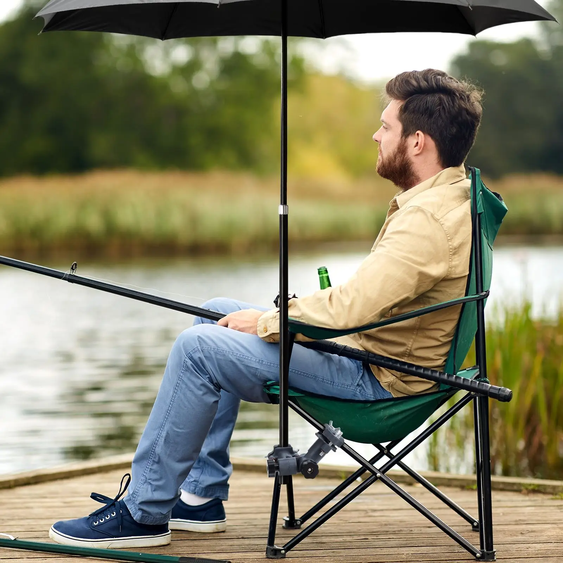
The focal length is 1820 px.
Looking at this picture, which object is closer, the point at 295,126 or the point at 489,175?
the point at 489,175

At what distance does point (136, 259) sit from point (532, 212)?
9.61 meters

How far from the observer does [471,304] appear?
4148 millimetres

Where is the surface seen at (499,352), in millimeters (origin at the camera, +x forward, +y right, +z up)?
(7488, 894, -291)

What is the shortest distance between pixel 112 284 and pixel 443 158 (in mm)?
844

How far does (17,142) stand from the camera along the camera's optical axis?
56.2 m

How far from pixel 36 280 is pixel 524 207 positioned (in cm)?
1469

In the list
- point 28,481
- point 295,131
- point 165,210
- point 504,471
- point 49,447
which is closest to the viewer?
point 28,481

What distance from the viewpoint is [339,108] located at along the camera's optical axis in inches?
2501

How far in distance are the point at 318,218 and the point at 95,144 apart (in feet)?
43.8

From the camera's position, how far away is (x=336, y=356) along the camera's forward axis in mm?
4297

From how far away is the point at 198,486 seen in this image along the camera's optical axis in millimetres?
4691

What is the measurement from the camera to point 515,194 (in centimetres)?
4737

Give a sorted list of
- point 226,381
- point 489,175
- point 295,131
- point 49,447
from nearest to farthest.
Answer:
point 226,381 → point 49,447 → point 489,175 → point 295,131

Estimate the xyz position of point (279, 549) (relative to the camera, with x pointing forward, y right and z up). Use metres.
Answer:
(4.20, -0.01, -0.62)

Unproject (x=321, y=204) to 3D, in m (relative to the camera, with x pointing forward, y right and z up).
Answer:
(48.19, 1.07, 2.03)

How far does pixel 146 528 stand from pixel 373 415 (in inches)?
25.5

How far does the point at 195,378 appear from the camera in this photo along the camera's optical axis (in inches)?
163

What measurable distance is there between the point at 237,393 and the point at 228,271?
26.0m

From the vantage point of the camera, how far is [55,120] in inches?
2265

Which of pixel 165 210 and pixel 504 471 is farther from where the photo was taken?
pixel 165 210

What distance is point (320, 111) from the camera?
6353cm

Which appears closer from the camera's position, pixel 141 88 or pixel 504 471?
pixel 504 471
